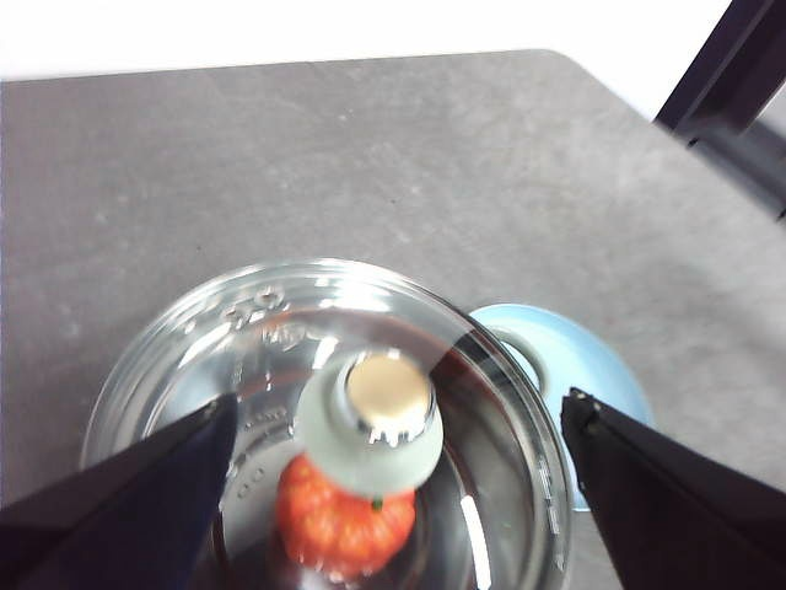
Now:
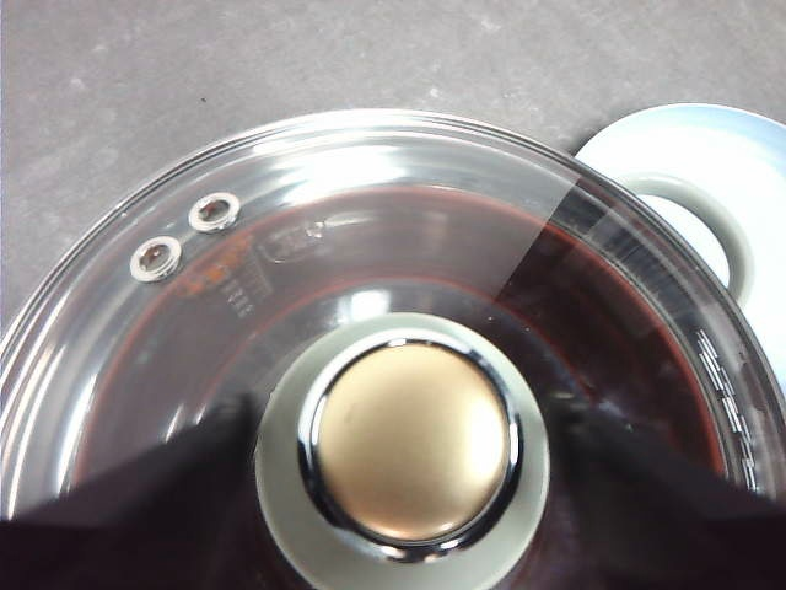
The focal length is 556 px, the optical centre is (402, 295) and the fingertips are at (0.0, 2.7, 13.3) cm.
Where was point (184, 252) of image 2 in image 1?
[250, 316]
